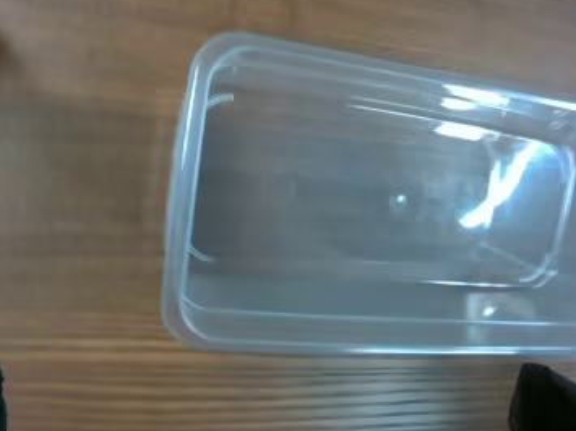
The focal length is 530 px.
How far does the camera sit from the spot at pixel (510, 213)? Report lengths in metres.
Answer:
0.383
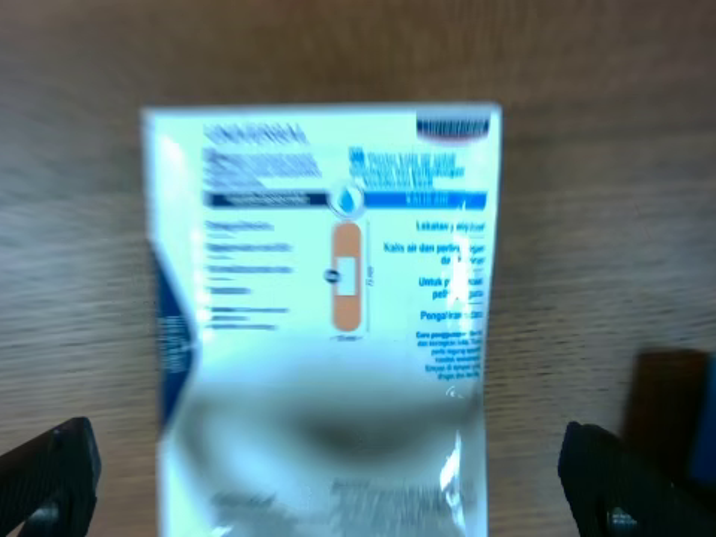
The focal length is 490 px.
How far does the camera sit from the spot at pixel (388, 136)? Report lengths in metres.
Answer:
0.107
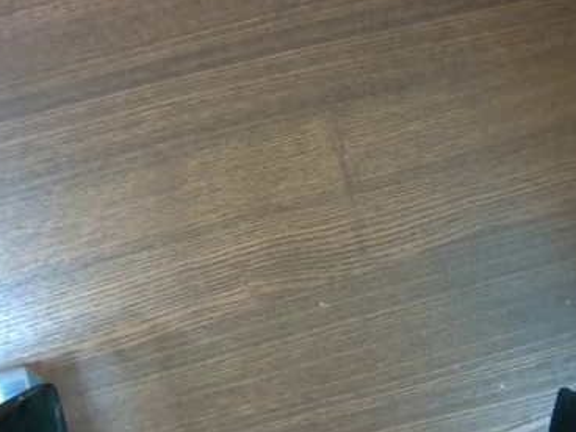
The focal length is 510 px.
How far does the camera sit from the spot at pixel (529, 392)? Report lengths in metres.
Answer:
0.298
